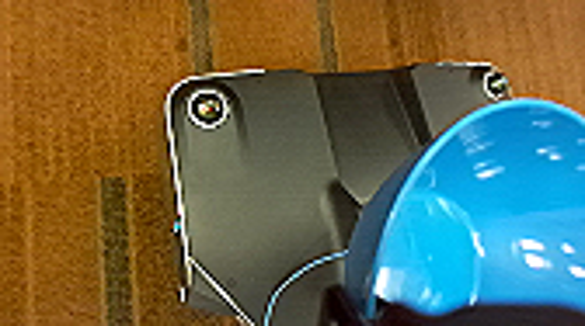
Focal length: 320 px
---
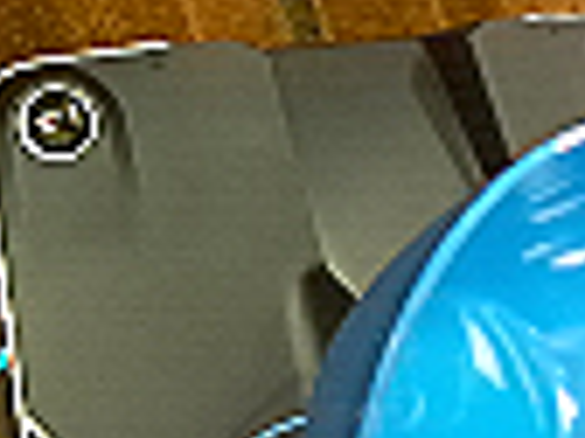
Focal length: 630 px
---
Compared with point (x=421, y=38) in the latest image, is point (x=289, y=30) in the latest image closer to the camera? no
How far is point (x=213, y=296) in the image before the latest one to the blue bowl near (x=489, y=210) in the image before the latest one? Estimated: 33.2cm.
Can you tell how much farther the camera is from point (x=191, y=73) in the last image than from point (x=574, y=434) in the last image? Looks like 28.3cm.
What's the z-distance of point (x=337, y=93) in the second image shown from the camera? It's about 55.2cm away.
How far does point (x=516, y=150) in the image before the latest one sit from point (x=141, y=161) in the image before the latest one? ~69.9cm
